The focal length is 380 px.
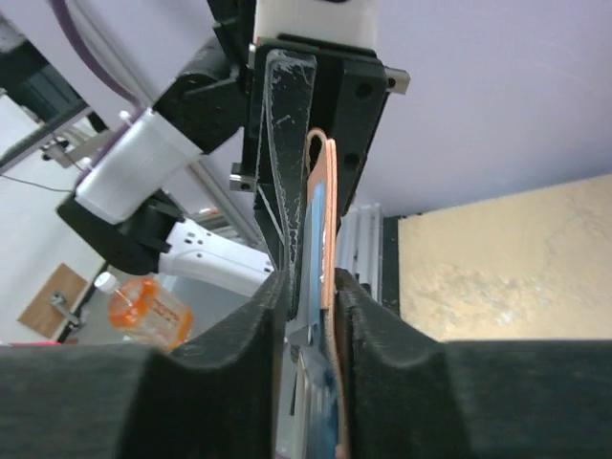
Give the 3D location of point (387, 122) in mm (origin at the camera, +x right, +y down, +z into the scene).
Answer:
(126, -187, 627)

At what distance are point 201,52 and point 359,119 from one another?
0.582ft

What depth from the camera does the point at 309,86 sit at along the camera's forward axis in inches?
6.57

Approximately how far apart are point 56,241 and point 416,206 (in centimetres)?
265.4

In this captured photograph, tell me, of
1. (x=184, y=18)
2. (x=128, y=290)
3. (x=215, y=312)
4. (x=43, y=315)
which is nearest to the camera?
(x=184, y=18)

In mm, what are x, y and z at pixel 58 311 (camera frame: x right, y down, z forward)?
(-1694, 513, 2480)

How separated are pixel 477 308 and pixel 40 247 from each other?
109.90 inches

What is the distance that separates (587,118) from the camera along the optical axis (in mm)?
569

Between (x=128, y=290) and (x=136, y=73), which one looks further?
(x=128, y=290)

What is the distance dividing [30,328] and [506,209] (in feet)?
9.04

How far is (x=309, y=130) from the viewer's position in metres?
0.19

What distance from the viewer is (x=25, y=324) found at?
2299 millimetres

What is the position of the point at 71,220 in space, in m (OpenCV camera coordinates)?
(-0.253, -0.015, 0.391)

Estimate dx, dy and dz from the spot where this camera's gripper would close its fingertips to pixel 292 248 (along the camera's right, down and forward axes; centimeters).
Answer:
(-0.9, -0.9, 3.1)

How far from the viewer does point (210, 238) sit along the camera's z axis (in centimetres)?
46.8

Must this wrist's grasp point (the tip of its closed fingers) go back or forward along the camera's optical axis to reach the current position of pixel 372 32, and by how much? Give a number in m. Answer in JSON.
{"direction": "forward", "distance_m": 0.028}

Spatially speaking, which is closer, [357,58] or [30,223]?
[357,58]

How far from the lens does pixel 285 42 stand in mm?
171

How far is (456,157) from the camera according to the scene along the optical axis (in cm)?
65.9

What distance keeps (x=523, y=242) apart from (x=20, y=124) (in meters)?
3.14

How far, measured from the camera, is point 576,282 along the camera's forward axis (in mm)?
506

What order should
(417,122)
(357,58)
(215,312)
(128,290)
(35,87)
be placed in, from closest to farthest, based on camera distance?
(357,58) → (417,122) → (128,290) → (215,312) → (35,87)

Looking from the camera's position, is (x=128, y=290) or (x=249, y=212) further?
(x=249, y=212)

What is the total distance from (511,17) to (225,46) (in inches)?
16.93

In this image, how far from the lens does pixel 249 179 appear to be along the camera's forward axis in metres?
0.22

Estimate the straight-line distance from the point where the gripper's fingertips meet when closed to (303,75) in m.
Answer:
0.09

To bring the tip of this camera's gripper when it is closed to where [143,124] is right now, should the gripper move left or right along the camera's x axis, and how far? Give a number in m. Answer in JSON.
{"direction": "left", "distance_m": 0.139}
